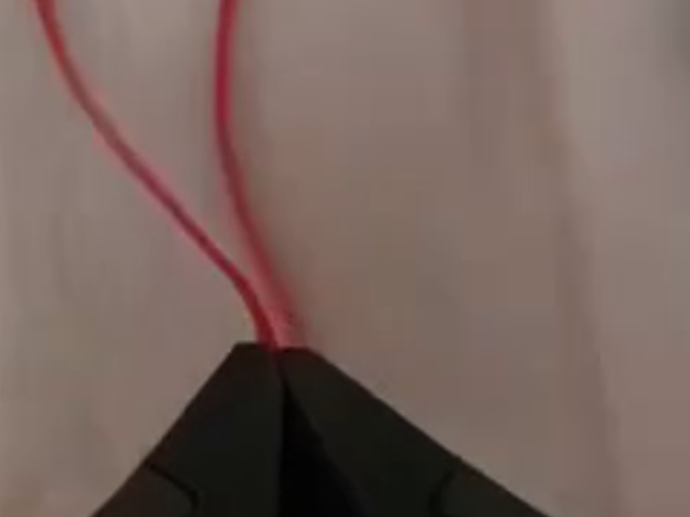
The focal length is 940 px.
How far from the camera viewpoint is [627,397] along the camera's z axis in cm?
12.8

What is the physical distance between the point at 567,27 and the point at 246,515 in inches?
3.16

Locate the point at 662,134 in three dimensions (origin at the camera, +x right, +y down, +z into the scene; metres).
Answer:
(0.039, -0.016, 0.125)

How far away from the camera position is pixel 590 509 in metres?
0.13

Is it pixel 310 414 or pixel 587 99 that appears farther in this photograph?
pixel 587 99

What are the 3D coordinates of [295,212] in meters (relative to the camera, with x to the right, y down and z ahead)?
(-0.007, -0.006, 0.121)

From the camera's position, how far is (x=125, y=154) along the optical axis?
0.12 m

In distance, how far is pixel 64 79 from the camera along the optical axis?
0.12m

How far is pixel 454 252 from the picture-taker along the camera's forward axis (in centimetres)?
12.4

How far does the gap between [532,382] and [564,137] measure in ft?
0.10

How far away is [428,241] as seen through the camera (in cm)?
12.3

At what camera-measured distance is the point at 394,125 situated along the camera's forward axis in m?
0.12

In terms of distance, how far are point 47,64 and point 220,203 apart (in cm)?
2.9

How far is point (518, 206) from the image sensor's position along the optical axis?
124mm

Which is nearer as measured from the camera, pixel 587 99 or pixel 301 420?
pixel 301 420

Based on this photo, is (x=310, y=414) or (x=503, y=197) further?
(x=503, y=197)

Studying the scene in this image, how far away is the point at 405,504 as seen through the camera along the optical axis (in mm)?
70

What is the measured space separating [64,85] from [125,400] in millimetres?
42

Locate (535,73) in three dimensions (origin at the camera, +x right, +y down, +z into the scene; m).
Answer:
(0.023, -0.023, 0.122)

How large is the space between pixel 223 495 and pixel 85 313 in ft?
0.19

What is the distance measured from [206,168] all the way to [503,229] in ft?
0.13
